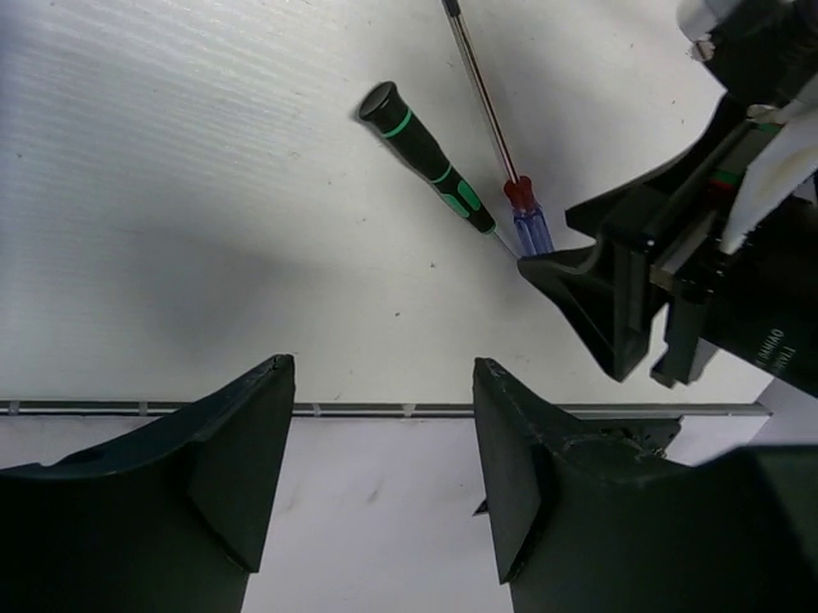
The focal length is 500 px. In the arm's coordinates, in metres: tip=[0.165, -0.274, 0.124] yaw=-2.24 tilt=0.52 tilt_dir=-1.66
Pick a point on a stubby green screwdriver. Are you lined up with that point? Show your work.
Stubby green screwdriver: at (385, 109)
Spot straight below the gripper: (285, 225)
Offset right in the picture: about 0.044 m
Offset up in the picture: about 0.050 m
Picture right, in the arm's axes = (cos(yaw), sin(yaw)) = (cos(-2.24), sin(-2.24)) = (-0.620, -0.784)
Picture up, in the arm's axes = (-sin(yaw), cos(yaw)) = (0.784, -0.620)
Move = offset right * picture right + offset up * picture up = 0.044 * (-0.620, -0.784) + 0.050 * (0.784, -0.620) = (0.012, -0.065) m
Goal = tip + move = (0.165, -0.274) + (0.012, -0.065) = (0.177, -0.339) m
Length of the move = sqrt(0.012^2 + (-0.065)^2) = 0.066 m
Lined up (within 0.02 m)? 0.066 >= 0.02, so no
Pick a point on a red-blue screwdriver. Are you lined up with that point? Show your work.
Red-blue screwdriver: at (529, 222)
Spot straight below the gripper: (285, 225)
Offset right in the picture: about 0.129 m
Offset up in the picture: about -0.018 m
Picture right, in the arm's axes = (cos(yaw), sin(yaw)) = (cos(-2.24), sin(-2.24)) = (-0.620, -0.784)
Picture up, in the arm's axes = (-sin(yaw), cos(yaw)) = (0.784, -0.620)
Move = offset right * picture right + offset up * picture up = 0.129 * (-0.620, -0.784) + (-0.018) * (0.784, -0.620) = (-0.094, -0.090) m
Goal = tip + move = (0.165, -0.274) + (-0.094, -0.090) = (0.071, -0.364) m
Length of the move = sqrt((-0.094)^2 + (-0.090)^2) = 0.130 m
Lined up (within 0.02 m)? 0.130 >= 0.02, so no
